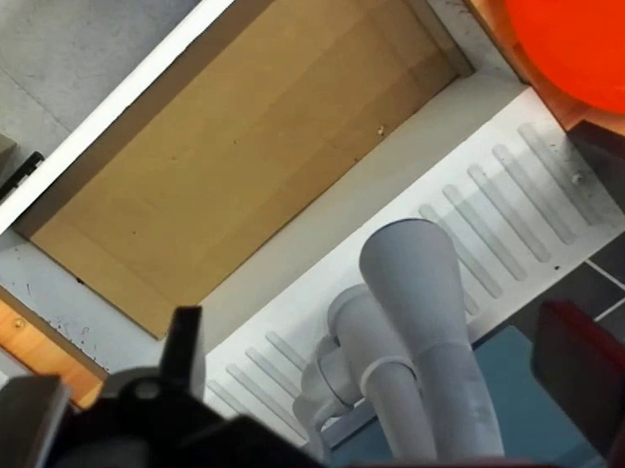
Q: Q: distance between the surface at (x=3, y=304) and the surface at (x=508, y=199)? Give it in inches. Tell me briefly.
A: Best guess: 13 inches.
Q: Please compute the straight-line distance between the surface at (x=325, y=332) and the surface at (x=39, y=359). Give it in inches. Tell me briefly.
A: 8 inches or so.
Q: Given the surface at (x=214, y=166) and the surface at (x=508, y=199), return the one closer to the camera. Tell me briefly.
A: The surface at (x=508, y=199), by the look of it.
